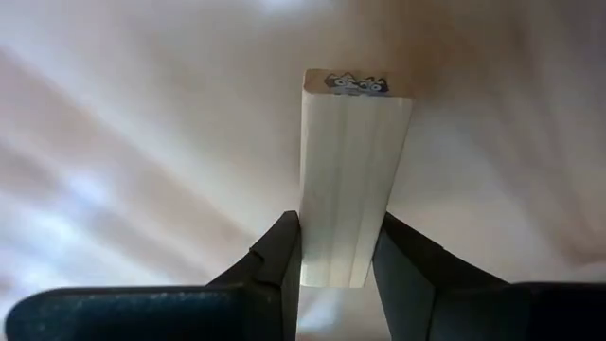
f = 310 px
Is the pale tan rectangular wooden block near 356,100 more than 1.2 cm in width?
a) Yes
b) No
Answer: a
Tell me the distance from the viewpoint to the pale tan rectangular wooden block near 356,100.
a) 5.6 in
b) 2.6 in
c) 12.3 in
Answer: b
